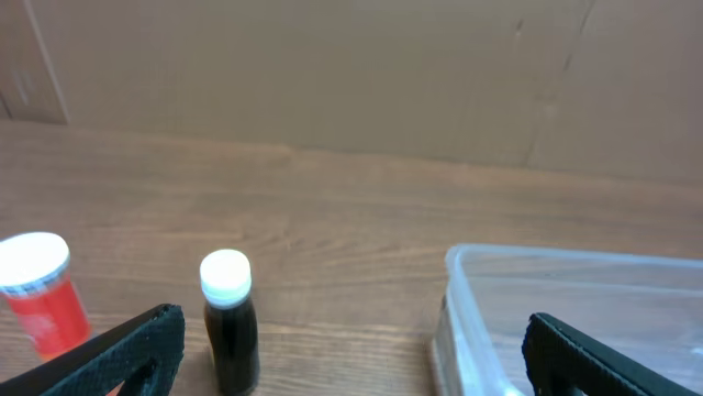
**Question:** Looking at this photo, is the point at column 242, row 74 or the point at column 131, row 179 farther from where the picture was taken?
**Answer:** point at column 242, row 74

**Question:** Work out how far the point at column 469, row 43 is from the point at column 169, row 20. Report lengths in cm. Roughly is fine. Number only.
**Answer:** 45

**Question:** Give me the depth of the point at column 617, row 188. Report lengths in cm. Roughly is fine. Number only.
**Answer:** 65

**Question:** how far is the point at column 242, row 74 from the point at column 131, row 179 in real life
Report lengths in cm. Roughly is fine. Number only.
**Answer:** 23

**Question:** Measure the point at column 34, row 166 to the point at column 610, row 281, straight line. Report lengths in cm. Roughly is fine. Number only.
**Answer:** 69

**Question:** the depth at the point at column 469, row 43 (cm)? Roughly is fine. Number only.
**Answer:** 55

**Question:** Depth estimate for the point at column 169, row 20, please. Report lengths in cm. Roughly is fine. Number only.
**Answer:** 52

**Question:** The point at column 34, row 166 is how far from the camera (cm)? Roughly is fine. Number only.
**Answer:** 48

